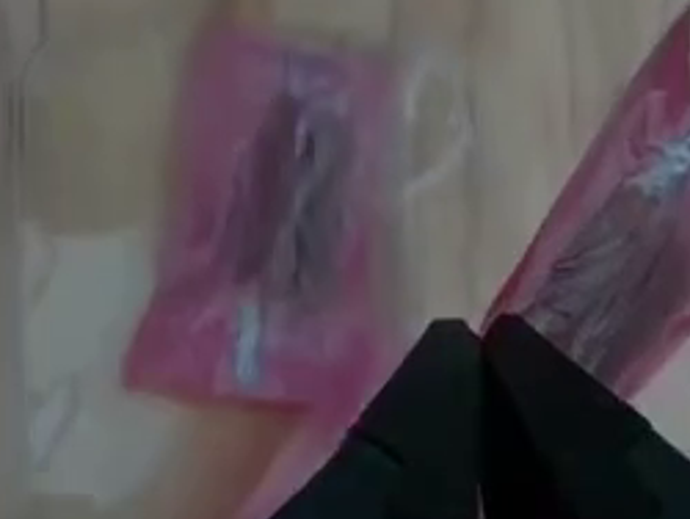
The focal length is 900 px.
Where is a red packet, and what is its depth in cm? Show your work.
Location: (263, 329)
Opposite edges: (173, 209), (379, 244)
Apparent span = sqrt((379 - 173)^2 + (244 - 209)^2) = 209 px
Physical span: about 6.4 cm
Depth = focal length * physical span / apparent span = 900 * 6.4 / 209 = 27.6 cm
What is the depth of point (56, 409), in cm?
23.4
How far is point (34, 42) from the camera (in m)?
0.265
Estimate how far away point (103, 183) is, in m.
0.258
